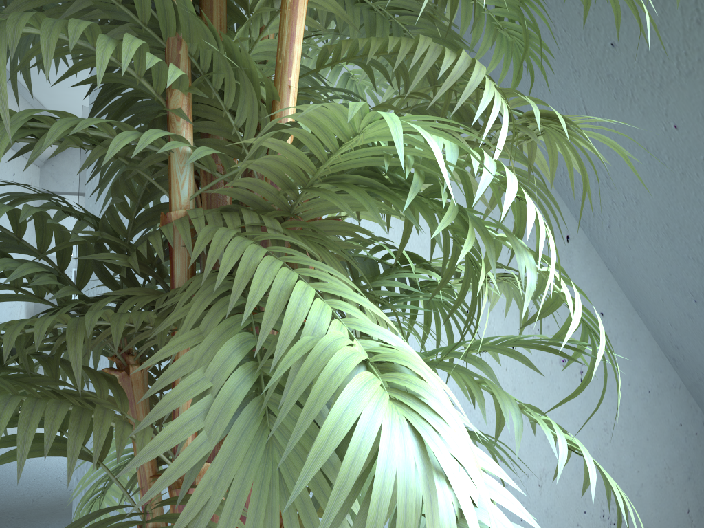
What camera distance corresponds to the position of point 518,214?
539mm

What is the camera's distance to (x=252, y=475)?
1.12 feet

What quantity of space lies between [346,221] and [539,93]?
2.06 feet

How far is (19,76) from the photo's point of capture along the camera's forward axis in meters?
1.59

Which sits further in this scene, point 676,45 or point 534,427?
point 676,45

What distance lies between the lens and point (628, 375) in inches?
74.2

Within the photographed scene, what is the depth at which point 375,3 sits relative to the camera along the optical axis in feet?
2.36

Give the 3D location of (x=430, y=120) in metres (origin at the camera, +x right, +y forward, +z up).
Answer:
(0.09, 0.73, 0.17)

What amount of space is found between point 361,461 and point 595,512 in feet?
6.07

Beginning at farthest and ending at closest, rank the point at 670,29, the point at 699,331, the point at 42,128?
the point at 699,331, the point at 670,29, the point at 42,128

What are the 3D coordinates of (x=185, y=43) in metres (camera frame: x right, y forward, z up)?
(-0.15, 0.57, 0.20)

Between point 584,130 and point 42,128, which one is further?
point 584,130

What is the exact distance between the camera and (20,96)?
1.59 m

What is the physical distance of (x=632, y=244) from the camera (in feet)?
5.61

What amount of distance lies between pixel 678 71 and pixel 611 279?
31.6 inches

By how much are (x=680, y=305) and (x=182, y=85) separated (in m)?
1.58

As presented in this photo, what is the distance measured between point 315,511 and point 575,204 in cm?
167

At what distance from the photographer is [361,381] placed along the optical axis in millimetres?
323

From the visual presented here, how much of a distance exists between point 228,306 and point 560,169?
157cm

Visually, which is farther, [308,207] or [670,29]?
[670,29]

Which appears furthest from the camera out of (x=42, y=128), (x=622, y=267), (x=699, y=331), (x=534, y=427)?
(x=622, y=267)

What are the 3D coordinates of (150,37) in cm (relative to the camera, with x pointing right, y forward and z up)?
(-19, 58, 21)

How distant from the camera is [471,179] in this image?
0.75 m
